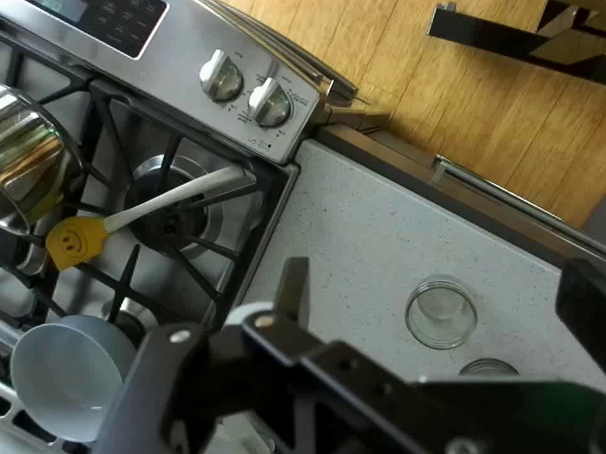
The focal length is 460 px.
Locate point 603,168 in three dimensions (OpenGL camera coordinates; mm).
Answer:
(899, 175, -1311)

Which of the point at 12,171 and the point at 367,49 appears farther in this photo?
the point at 367,49

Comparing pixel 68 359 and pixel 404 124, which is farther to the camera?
pixel 404 124

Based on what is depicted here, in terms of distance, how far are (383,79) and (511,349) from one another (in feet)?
3.52

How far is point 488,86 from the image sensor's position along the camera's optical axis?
4.467 feet

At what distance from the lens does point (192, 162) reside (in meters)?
0.63

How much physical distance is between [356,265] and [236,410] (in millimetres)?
505

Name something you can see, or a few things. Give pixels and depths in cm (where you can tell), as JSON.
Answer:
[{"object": "ring", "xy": [487, 362]}, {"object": "yellow spatula", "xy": [74, 241], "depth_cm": 66.9}, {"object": "small clear glass jar", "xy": [440, 315]}]

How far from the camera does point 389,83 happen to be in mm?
1447

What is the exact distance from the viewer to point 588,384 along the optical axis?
561 mm

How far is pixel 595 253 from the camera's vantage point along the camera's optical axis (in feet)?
2.00

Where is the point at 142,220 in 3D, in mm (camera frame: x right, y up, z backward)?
(-218, 9, -661)

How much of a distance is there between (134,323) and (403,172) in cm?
46.1

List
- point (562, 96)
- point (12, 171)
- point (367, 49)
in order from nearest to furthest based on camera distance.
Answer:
point (12, 171), point (562, 96), point (367, 49)

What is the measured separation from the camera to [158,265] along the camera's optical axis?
66.7cm

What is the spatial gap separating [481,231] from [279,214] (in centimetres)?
26.3

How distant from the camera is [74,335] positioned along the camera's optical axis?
71.3cm

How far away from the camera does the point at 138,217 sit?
639mm
